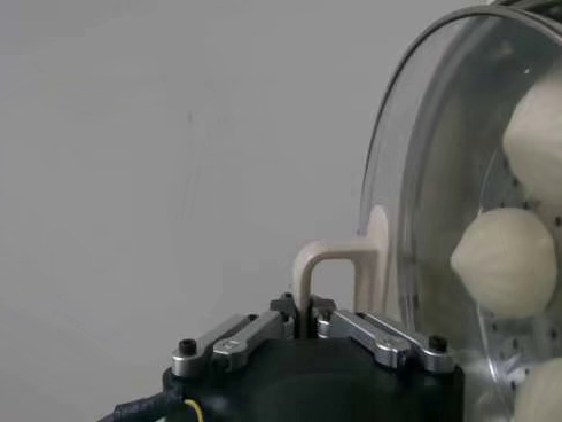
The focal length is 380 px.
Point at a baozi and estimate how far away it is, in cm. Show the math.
Location: (505, 263)
Edge pixels: (473, 299), (546, 227)
Size in the image = sqrt((546 - 473)**2 + (299 - 227)**2) = 103 px
True size ~ 7.0 cm
Depth = focal length * true size / size in the image = 380 * 7.0 / 103 = 25.8 cm
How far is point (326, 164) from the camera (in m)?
0.505
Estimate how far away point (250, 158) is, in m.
0.508
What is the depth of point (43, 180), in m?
0.518
